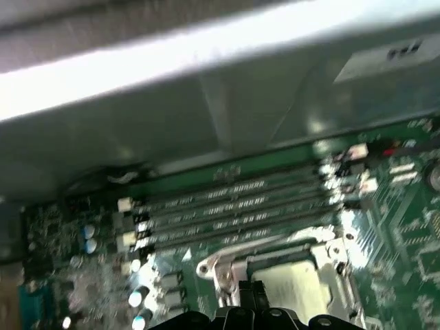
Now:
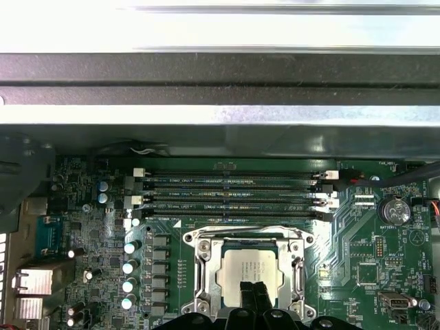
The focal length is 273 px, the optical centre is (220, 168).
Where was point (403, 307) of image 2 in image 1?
out of view
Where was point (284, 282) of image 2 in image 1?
[334, 297]
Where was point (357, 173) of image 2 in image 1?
[389, 142]
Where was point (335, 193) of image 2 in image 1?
[366, 173]
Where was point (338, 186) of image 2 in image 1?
[370, 163]
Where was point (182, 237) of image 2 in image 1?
[196, 270]
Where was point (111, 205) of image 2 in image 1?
[103, 251]
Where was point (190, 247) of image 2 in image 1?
[208, 280]
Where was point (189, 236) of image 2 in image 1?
[204, 267]
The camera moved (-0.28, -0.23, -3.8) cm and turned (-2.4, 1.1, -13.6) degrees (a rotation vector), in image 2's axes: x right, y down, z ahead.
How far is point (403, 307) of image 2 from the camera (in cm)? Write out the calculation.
Same point in image 1: out of view, so can't triangulate
Estimated depth: about 19.3 cm
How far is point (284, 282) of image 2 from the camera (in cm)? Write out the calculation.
Same point in image 1: (334, 297)
Lens distortion: small
With the camera's turn undone = (334, 297) rotated by (2.4, -1.1, 13.6) degrees = (295, 304)
Shift in y = 304 - 282 = 22 px
Pixels from centre = 304 - 168 = 136 px
Depth = (focal length * move down - pixels from centre * move ahead) / shift = (273 * (-0.23) - 136 * (-3.8)) / 22 = (-62.79 - (-516.8)) / 22 = 454.01 / 22 = 20.6 cm
